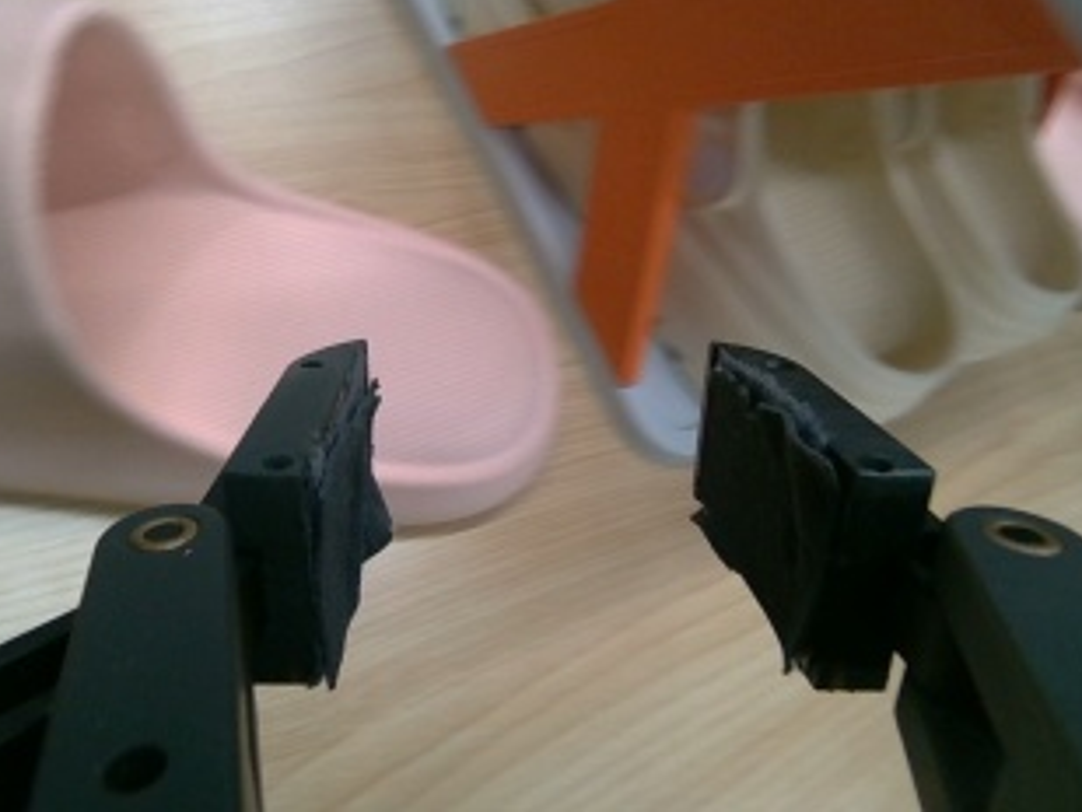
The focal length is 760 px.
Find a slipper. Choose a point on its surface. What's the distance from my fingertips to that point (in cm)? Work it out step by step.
Where the fingertips would meet: at (530, 405), depth ≈ 11.2 cm
Slipper: at (26, 295), depth ≈ 14.1 cm
Ahead = object depth − fingertip depth = 14.1 − 11.2 = 2.9 cm
Right of the fingertips ≈ -9.1 cm
Down from the fingertips ≈ -2.0 cm
Total distance = √(ahead² + right² + down²) = √(2.9² + (-9.1)² + (-2.0)²) = 9.8 cm
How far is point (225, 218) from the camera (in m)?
0.204
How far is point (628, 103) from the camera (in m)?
0.216
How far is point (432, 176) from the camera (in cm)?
27.4
